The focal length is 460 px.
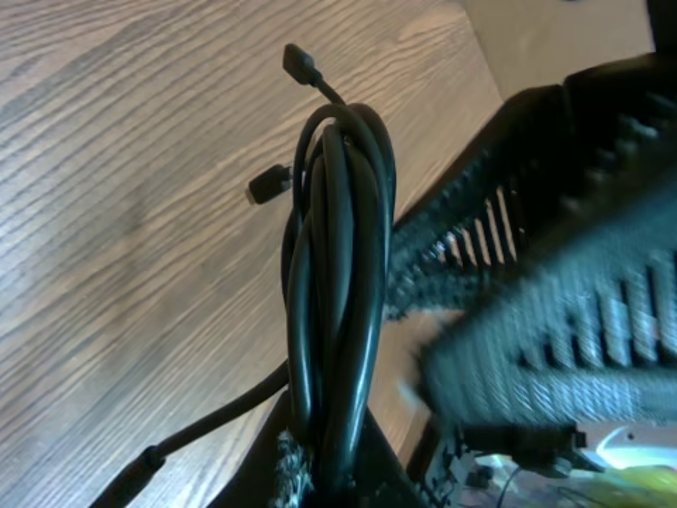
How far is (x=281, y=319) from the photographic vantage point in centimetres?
39.9

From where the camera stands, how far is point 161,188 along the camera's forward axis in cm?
33.6

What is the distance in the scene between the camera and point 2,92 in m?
0.271

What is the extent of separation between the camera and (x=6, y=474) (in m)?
0.245

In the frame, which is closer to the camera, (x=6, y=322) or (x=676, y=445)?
(x=6, y=322)

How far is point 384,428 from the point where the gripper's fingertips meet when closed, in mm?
409

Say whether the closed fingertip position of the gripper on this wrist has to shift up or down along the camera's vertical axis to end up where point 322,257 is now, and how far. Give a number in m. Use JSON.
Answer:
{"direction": "up", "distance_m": 0.033}

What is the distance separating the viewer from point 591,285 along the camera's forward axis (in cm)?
7.4

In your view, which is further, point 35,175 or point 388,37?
point 388,37

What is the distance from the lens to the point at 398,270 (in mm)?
127

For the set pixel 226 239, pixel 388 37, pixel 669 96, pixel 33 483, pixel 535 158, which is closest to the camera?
pixel 669 96

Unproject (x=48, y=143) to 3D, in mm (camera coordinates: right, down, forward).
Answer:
(-184, -70, 285)

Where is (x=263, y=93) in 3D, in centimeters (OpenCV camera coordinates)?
(-7.0, -14.8, 42.2)

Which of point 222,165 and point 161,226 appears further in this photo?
point 222,165

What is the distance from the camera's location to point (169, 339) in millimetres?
324

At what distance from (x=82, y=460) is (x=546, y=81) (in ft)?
2.772

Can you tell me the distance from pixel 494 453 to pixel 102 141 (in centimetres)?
45.9

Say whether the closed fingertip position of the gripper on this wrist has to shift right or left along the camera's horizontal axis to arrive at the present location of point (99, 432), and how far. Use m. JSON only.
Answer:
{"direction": "left", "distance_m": 0.147}

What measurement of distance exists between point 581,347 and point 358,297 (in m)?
0.039

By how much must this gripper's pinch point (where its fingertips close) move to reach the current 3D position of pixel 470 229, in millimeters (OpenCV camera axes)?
(40, -41, 35)

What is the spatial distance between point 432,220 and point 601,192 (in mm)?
53

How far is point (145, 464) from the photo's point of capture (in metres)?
0.297

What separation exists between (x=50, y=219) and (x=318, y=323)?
26.9cm

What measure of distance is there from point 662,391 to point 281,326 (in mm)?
338

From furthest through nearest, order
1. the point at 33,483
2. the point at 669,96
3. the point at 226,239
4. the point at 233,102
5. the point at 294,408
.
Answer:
the point at 233,102
the point at 226,239
the point at 33,483
the point at 669,96
the point at 294,408

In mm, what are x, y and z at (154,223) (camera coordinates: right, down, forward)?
(-133, -22, 328)

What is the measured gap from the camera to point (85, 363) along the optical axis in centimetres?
28.2
